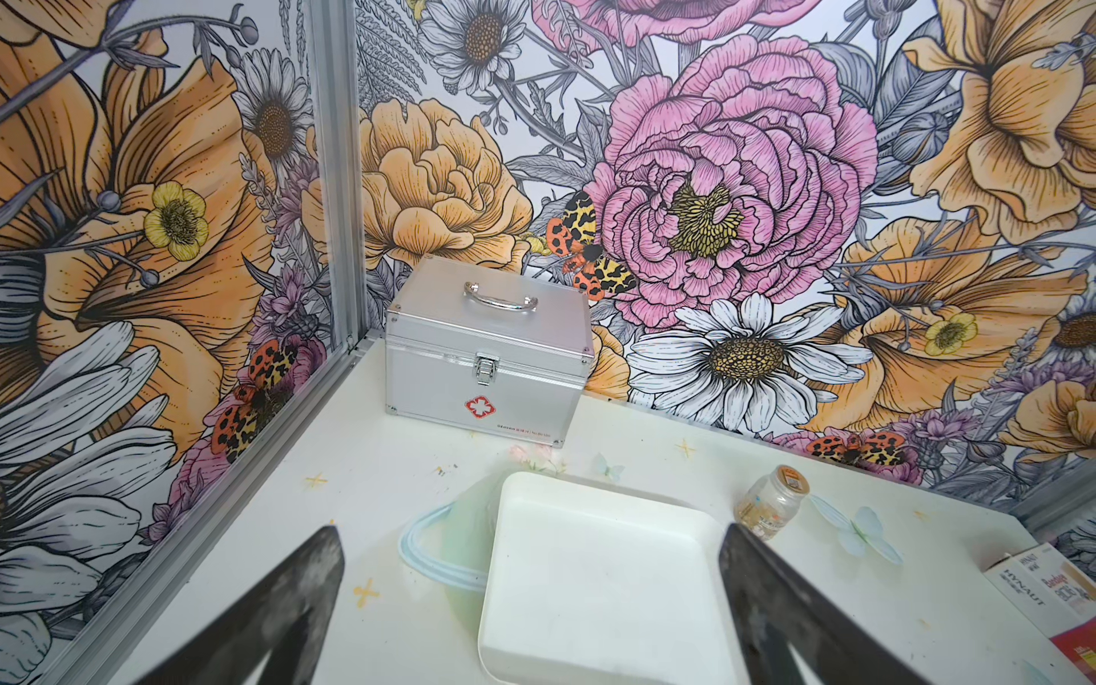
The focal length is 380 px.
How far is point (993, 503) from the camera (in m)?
0.67
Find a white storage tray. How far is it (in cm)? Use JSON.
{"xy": [607, 600], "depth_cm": 40.7}
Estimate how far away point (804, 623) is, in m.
0.07
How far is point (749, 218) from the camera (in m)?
0.50
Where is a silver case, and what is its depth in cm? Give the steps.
Location: (451, 338)
Endpoints: (385, 329), (590, 371)
Span in the image = √((590 - 385)² + (371 - 329)²) = 209 px
True span ≈ 25.0 cm
Distance from the camera = focal length × true span / span in the image = 380 × 25.0 / 209 = 45.5 cm
